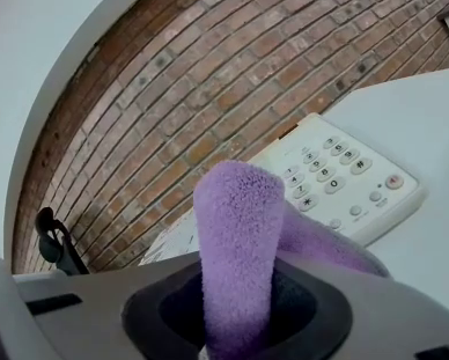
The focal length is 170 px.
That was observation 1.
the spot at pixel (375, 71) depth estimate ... 39 centimetres
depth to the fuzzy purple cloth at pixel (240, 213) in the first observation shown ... 7 centimetres
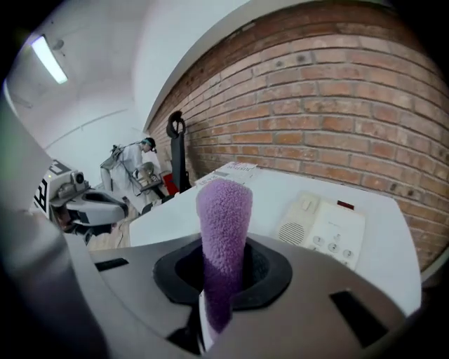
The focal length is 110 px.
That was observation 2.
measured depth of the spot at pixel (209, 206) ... 7 centimetres
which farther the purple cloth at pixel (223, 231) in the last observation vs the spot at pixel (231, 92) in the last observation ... the spot at pixel (231, 92) in the last observation
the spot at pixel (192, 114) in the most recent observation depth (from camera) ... 73 centimetres
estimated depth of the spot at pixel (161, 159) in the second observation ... 215 centimetres
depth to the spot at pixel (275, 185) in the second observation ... 37 centimetres
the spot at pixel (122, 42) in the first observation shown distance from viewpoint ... 45 centimetres
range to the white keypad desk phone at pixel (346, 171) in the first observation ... 14 centimetres
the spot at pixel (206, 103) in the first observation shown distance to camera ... 49 centimetres
